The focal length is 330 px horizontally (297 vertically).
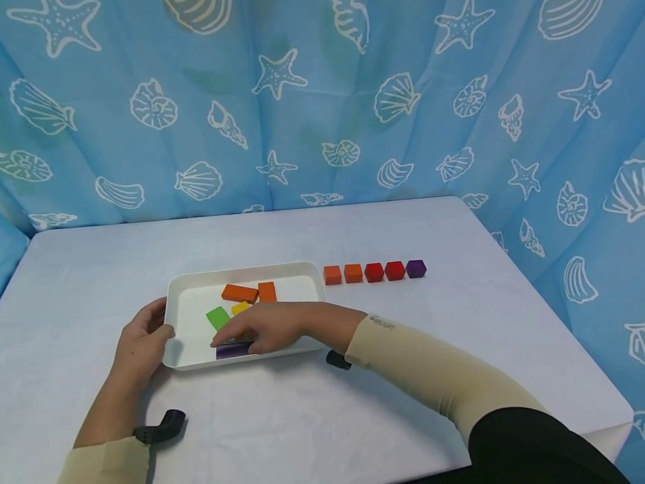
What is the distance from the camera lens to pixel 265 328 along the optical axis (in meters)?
0.456

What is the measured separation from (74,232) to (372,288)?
0.637 metres

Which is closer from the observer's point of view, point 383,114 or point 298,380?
point 298,380

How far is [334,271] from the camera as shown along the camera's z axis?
0.653 metres

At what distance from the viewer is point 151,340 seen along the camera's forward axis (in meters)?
0.477

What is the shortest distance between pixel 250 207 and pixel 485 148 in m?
0.578

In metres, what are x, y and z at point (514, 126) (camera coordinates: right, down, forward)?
(0.422, -0.282, 0.737)

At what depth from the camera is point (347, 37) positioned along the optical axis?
20.83 inches

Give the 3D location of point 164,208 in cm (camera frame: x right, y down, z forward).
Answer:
(-34.4, -8.1, 72.3)

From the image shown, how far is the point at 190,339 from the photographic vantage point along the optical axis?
549 millimetres

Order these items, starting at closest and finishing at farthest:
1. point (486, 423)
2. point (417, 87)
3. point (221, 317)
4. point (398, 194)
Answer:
point (486, 423) → point (221, 317) → point (417, 87) → point (398, 194)

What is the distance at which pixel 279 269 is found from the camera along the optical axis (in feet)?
2.124

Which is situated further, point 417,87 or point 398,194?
point 398,194

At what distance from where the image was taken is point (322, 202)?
0.815 m

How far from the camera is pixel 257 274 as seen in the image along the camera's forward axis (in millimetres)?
635

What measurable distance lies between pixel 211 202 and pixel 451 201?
0.609 meters

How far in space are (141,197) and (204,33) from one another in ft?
1.204

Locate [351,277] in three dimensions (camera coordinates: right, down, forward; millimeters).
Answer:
(57, 77, 661)

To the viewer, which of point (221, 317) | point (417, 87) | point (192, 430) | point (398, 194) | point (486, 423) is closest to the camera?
point (486, 423)

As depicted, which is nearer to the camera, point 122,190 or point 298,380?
point 298,380

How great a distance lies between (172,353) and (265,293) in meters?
0.184

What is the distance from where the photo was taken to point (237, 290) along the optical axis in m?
0.615

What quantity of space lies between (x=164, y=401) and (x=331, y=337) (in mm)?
270
